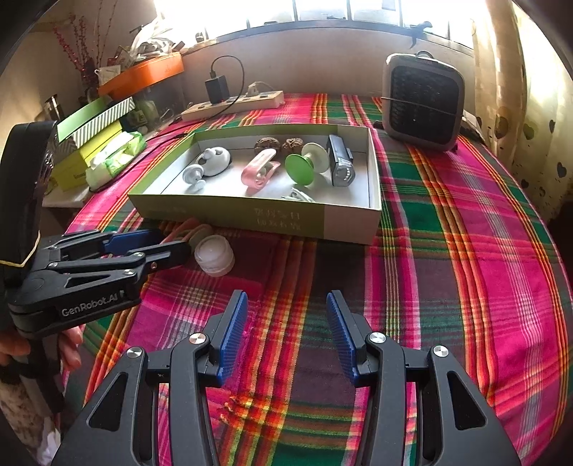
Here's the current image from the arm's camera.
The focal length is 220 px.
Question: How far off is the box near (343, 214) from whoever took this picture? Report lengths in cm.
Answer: 14.0 centimetres

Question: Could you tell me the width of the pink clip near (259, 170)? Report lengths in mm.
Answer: 26 millimetres

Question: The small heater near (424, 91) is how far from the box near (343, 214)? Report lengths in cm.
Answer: 22.5 centimetres

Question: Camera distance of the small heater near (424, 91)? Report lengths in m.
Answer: 0.188 metres

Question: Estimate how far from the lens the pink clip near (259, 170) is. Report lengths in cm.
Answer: 20.4 centimetres

